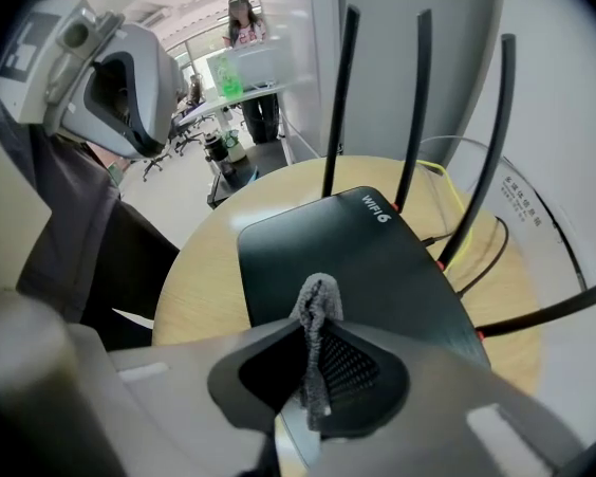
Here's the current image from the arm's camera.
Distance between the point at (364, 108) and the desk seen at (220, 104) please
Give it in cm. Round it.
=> 79 centimetres
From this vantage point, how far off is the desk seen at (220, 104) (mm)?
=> 656 millimetres
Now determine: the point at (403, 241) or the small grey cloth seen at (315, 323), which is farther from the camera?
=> the point at (403, 241)
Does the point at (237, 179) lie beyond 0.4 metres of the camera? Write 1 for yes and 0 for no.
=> 1
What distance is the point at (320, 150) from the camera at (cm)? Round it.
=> 34 centimetres
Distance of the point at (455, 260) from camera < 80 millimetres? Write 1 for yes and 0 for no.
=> 0
